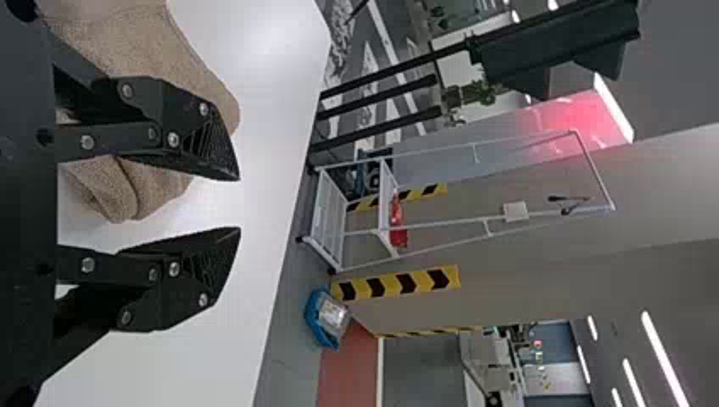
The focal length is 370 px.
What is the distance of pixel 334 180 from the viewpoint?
8.823ft

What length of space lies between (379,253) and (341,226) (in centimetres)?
34.9

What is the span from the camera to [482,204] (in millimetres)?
2222

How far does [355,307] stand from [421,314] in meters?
0.439

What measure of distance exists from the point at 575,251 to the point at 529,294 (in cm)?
40.8

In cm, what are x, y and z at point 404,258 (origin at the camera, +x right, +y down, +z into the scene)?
(23.4, 33.7, 219.6)

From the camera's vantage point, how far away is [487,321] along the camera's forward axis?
96.28 inches

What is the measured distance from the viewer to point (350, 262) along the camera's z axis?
92.12 inches

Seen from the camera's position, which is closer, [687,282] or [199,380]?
[199,380]

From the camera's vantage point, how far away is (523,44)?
1871 mm

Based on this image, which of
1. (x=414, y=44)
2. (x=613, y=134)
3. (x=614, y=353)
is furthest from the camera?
(x=414, y=44)

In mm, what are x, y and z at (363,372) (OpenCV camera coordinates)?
(-9, 1201, 2587)

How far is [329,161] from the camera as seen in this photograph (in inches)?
106.61

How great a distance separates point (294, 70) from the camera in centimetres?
65.0

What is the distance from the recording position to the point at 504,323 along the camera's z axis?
8.024 feet

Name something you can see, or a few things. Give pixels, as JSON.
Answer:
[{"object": "towel", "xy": [160, 51]}]

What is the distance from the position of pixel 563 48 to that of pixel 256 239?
1.946 meters

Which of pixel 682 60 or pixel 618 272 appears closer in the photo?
pixel 618 272
